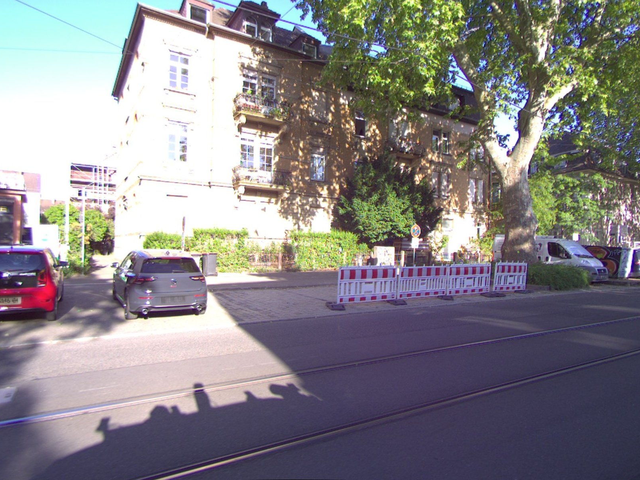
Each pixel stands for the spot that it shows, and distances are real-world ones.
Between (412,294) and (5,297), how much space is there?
1023 cm

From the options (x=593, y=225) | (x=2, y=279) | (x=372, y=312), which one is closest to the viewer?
(x=2, y=279)

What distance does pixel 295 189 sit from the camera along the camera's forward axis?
24.7m

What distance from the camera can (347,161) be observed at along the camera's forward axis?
27.5m

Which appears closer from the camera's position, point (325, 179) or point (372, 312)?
point (372, 312)

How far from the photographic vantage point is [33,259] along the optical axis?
7.68 metres

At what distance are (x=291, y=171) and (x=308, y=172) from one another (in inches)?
58.0

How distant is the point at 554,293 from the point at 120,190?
26.7 meters

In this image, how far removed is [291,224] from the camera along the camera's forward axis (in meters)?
24.7

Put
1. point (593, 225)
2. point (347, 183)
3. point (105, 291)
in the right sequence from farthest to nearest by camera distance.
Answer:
1. point (593, 225)
2. point (347, 183)
3. point (105, 291)

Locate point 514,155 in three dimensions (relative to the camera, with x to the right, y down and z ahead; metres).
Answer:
(8.82, -3.70, 18.45)

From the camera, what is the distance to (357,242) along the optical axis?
2807cm

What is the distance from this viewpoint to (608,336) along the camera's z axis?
724 cm

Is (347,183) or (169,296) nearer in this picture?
(169,296)

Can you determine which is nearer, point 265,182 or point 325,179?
point 265,182

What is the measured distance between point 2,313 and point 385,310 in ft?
28.3

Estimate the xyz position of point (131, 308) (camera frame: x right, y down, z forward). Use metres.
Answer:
(-4.00, 1.40, 8.14)

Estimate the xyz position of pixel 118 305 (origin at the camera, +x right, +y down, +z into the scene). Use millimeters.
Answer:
(-4986, 1549, 9466)

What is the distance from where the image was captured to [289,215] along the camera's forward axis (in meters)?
24.6

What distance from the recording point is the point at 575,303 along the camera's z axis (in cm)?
1194

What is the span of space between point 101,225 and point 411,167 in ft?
93.7

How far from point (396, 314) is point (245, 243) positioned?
11709 millimetres

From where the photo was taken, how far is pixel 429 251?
30.4 meters
